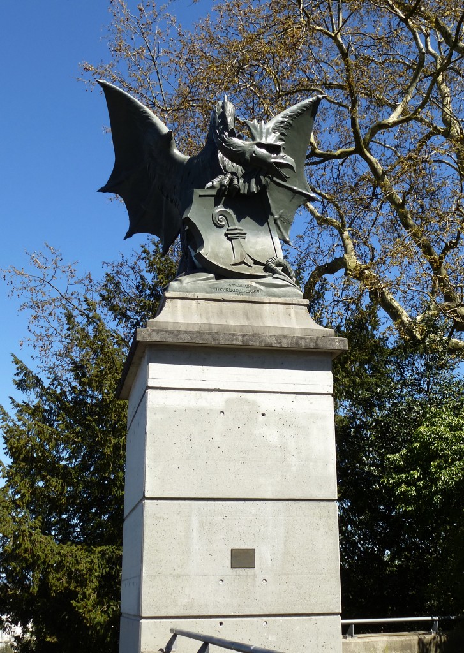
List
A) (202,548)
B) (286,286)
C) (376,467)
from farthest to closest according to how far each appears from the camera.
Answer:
(376,467) → (286,286) → (202,548)

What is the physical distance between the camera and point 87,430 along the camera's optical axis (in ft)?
57.3

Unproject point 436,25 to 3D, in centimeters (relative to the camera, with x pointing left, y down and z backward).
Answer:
(-490, -723, -1738)

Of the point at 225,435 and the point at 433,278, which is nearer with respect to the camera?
the point at 225,435

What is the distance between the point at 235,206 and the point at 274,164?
547mm

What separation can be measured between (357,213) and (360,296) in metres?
2.77

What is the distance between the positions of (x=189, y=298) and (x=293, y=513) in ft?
6.23

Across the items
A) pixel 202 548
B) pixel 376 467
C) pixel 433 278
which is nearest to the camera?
pixel 202 548

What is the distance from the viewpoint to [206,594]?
5.04 metres

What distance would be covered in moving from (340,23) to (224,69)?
3.06 m

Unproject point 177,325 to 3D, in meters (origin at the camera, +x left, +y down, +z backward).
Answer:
(0.42, -0.01, -5.61)

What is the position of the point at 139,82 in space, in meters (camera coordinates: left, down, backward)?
(2.38, -6.27, -18.59)

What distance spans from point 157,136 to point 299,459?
148 inches

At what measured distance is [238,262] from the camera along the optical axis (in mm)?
6316

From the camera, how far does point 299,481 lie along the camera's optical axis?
5.46 meters

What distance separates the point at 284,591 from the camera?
5168 millimetres

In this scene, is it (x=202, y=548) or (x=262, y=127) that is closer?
(x=202, y=548)

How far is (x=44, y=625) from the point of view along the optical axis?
52.4 feet

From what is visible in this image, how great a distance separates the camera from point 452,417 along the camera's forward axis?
47.4 feet

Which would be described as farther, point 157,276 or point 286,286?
point 157,276

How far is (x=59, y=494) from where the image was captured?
655 inches

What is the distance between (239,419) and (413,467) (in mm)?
10377

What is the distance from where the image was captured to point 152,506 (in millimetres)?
5141
